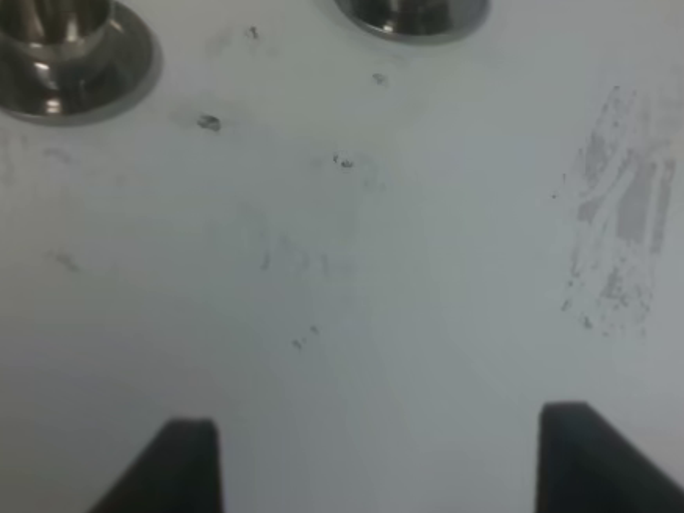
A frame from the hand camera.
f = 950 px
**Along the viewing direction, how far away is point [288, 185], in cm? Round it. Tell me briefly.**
Along the camera's viewing axis, point [288, 185] is 46 cm out.

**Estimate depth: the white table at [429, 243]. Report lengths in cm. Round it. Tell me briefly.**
The white table at [429, 243] has a depth from the camera of 45 cm.

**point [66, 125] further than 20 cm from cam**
Yes.

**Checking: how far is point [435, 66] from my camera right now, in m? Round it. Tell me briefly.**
From the lens, point [435, 66] is about 0.52 m away.

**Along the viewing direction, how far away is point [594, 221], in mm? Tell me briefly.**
From the viewpoint of this photo, point [594, 221] is 465 mm away.

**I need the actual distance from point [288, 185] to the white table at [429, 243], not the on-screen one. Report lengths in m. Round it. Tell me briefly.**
The distance from point [288, 185] to the white table at [429, 243] is 0.07 m.

